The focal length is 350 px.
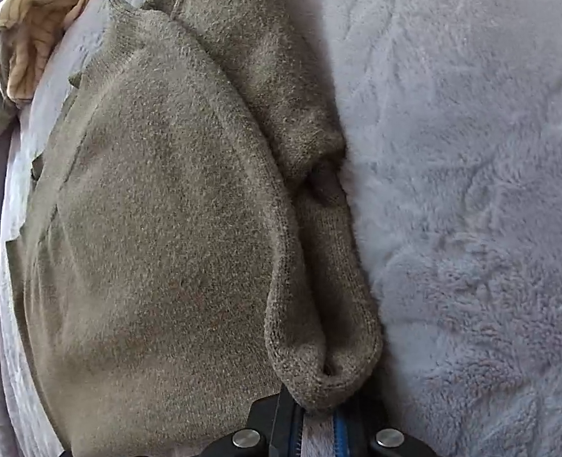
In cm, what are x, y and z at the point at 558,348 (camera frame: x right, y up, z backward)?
(6.1, -2.4, -5.6)

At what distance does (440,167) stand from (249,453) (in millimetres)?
83

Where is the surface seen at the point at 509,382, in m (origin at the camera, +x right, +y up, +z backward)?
(0.053, -0.034, -0.063)

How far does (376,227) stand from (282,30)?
0.269 feet

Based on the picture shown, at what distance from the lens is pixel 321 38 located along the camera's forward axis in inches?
4.31

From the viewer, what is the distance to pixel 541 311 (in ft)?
0.198

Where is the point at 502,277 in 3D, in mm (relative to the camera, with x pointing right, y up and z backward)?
(50, -10, -67)

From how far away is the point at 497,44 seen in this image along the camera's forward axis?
0.069 m

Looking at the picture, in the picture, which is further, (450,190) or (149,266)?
(149,266)

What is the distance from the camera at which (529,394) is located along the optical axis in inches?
2.31

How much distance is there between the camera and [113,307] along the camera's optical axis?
0.566 feet

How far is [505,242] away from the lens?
68mm

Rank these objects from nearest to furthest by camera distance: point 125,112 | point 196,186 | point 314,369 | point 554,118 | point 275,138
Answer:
point 554,118
point 314,369
point 275,138
point 196,186
point 125,112

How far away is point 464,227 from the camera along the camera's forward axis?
7.5 centimetres

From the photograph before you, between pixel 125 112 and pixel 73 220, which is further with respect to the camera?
pixel 73 220

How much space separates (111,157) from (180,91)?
6.6 centimetres

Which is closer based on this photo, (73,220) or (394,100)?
(394,100)

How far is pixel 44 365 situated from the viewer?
268 mm

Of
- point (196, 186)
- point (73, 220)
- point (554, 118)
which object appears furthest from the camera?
point (73, 220)

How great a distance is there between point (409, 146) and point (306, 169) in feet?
0.107

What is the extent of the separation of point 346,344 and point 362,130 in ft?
0.199

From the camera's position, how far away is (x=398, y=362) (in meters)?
0.083

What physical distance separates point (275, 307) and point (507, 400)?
0.217 ft
